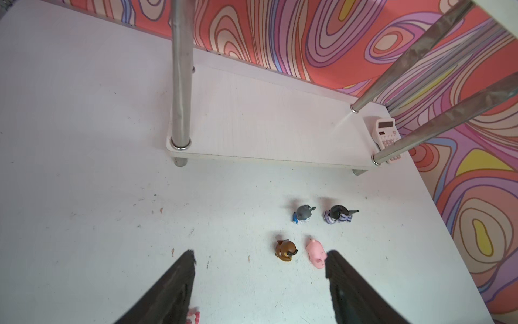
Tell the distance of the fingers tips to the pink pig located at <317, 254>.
Close to 29 cm.
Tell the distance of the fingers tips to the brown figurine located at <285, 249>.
Close to 23 cm.
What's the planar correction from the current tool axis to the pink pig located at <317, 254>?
The sideways and vertical offset from the gripper's axis to the pink pig located at <317, 254> is 11 cm to the right and 21 cm down.
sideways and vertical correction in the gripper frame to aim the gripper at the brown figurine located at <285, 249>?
Move the gripper 4 cm to the right and 18 cm down.
